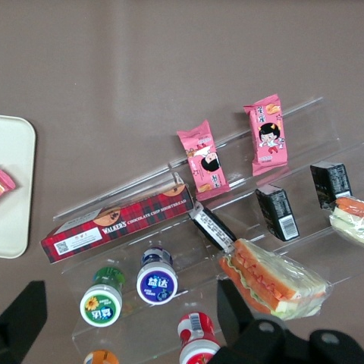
Centering the tool tip on the stubbier sandwich at column 277, row 278 calls for a sideways translation of 143 mm to the right.
Centering the tool tip on the red tartan biscuit box at column 118, row 224 calls for a sideways translation of 44 mm to the left.
The forward distance from the fingertips along the tool axis to the red tartan biscuit box at column 118, row 224 is 280 mm.
